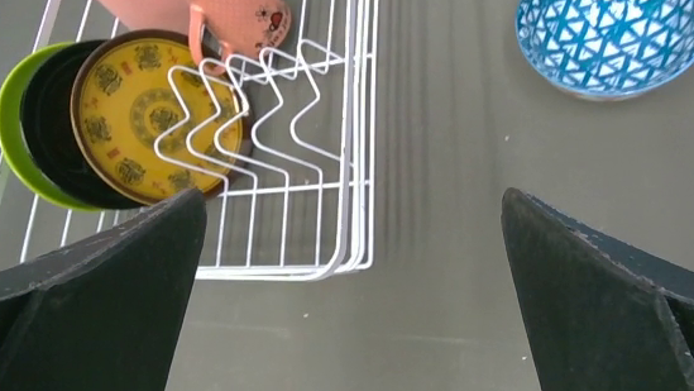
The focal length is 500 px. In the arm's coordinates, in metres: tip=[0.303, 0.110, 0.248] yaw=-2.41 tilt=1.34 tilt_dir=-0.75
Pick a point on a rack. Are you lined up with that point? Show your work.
Rack: pixel (293, 222)
Where the gripper would land, going straight down: (473, 297)
Error right in the image ≈ -0.142 m
Error up in the image ≈ 0.066 m
Image right, in the arm's axes = (cos(yaw), sin(yaw)) = (cos(-2.41), sin(-2.41)) = (-0.744, -0.668)
Image up, in the arm's axes = (-sin(yaw), cos(yaw)) = (0.668, -0.744)
Move = error right × image right + error up × image up = -0.142 × (-0.744, -0.668) + 0.066 × (0.668, -0.744) = (0.150, 0.046) m
New position = tip + move = (0.303, 0.110) + (0.150, 0.046) = (0.453, 0.156) m
Distance to move = √(0.150² + 0.046²) = 0.157 m
Lined up (within 0.02 m)? 0.157 ≥ 0.02, so no
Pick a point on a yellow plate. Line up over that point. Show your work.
Yellow plate: pixel (125, 103)
Where the gripper would land, going straight down: (473, 297)
Error right in the image ≈ -0.249 m
Error up in the image ≈ 0.147 m
Image right, in the arm's axes = (cos(yaw), sin(yaw)) = (cos(-2.41), sin(-2.41)) = (-0.744, -0.668)
Image up, in the arm's axes = (-sin(yaw), cos(yaw)) = (0.668, -0.744)
Move = error right × image right + error up × image up = -0.249 × (-0.744, -0.668) + 0.147 × (0.668, -0.744) = (0.283, 0.057) m
New position = tip + move = (0.303, 0.110) + (0.283, 0.057) = (0.586, 0.167) m
Distance to move = √(0.283² + 0.057²) = 0.289 m
Lined up to begin with (within 0.02 m)? 0.289 ≥ 0.02, so no
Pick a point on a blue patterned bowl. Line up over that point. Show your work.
Blue patterned bowl: pixel (616, 17)
Where the gripper would land, going straight down: (473, 297)
Error right in the image ≈ 0.127 m
Error up in the image ≈ 0.190 m
Image right, in the arm's axes = (cos(yaw), sin(yaw)) = (cos(-2.41), sin(-2.41)) = (-0.744, -0.668)
Image up, in the arm's axes = (-sin(yaw), cos(yaw)) = (0.668, -0.744)
Move = error right × image right + error up × image up = 0.127 × (-0.744, -0.668) + 0.190 × (0.668, -0.744) = (0.032, -0.226) m
New position = tip + move = (0.303, 0.110) + (0.032, -0.226) = (0.335, -0.116) m
Distance to move = √(0.032² + (-0.226)²) = 0.228 m
Lined up to begin with (within 0.02 m)? 0.228 ≥ 0.02, so no
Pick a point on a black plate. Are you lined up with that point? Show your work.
Black plate: pixel (49, 137)
Where the gripper would land, going straight down: (473, 297)
Error right in the image ≈ -0.300 m
Error up in the image ≈ 0.116 m
Image right, in the arm's axes = (cos(yaw), sin(yaw)) = (cos(-2.41), sin(-2.41)) = (-0.744, -0.668)
Image up, in the arm's axes = (-sin(yaw), cos(yaw)) = (0.668, -0.744)
Move = error right × image right + error up × image up = -0.300 × (-0.744, -0.668) + 0.116 × (0.668, -0.744) = (0.301, 0.114) m
New position = tip + move = (0.303, 0.110) + (0.301, 0.114) = (0.604, 0.224) m
Distance to move = √(0.301² + 0.114²) = 0.322 m
Lined up (within 0.02 m)? 0.322 ≥ 0.02, so no
